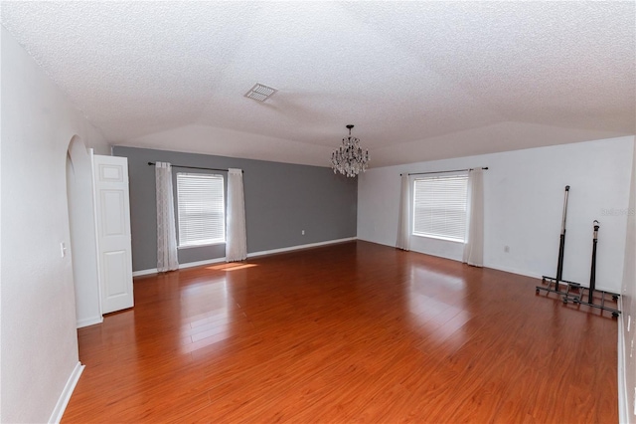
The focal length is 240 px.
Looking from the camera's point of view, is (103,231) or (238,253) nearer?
(103,231)

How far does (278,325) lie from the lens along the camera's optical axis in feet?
9.13

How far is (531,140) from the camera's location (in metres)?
4.15

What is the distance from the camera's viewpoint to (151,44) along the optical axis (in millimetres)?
1550

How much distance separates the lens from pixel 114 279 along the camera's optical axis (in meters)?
3.07

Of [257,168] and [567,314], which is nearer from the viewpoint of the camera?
[567,314]

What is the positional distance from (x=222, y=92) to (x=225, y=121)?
3.70 ft

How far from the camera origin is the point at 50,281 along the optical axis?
1.64 meters

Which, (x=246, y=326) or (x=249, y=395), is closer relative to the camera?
(x=249, y=395)

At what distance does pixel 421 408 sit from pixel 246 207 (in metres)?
5.05

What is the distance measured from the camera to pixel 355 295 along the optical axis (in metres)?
3.67

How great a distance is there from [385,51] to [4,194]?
2424 millimetres

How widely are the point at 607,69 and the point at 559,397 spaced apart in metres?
2.39

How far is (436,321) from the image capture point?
2869 mm

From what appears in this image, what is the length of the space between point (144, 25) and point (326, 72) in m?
1.35

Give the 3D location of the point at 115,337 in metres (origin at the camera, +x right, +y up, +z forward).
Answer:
(-2.10, -1.30, 2.51)

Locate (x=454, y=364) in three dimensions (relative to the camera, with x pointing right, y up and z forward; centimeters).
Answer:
(120, -134, 213)

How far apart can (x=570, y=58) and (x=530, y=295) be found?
3.40m

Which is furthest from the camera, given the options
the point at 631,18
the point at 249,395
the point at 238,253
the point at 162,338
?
the point at 238,253

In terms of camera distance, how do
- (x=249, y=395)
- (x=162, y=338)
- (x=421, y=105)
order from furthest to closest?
(x=421, y=105) > (x=162, y=338) > (x=249, y=395)

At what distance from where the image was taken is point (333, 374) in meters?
2.02

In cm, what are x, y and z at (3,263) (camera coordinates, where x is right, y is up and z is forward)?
(-149, -24, 115)

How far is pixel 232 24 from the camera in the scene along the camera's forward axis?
4.96 ft
